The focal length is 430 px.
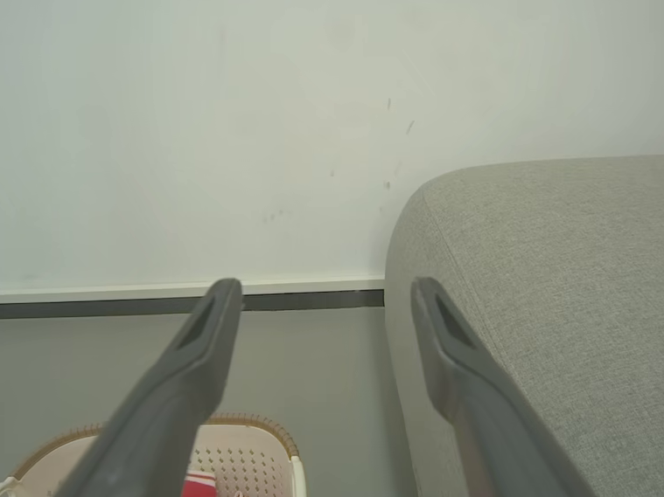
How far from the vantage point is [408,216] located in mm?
532

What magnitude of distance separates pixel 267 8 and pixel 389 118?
224mm

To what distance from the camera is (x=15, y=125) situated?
66.9 cm

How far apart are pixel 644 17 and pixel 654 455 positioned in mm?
625

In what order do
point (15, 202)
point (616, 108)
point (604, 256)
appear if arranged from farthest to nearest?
point (15, 202) → point (616, 108) → point (604, 256)

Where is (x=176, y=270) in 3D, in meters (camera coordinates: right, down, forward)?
(-0.286, 0.040, 0.789)

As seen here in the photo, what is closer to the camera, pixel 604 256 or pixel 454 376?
pixel 454 376

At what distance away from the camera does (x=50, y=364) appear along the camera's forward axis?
0.739 m

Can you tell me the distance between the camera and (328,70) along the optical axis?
0.623 meters

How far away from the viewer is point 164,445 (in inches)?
2.79

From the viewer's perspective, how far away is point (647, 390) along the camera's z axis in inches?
9.05

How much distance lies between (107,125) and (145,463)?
0.714 metres

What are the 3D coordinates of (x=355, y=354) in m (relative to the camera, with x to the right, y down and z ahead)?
(0.041, 0.182, 0.723)

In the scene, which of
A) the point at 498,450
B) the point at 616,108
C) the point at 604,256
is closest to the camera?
the point at 498,450

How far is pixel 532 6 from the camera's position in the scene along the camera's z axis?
578 millimetres

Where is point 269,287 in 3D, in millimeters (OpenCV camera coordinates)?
(-116, 72, 791)

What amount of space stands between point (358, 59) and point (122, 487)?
63.5 cm

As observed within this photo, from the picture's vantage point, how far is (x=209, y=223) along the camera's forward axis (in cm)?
74.2

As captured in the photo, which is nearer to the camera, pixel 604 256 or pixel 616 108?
pixel 604 256

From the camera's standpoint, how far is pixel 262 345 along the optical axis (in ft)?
2.480

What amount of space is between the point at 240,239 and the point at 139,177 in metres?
0.189

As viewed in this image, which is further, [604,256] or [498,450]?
[604,256]

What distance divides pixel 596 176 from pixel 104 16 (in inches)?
25.85
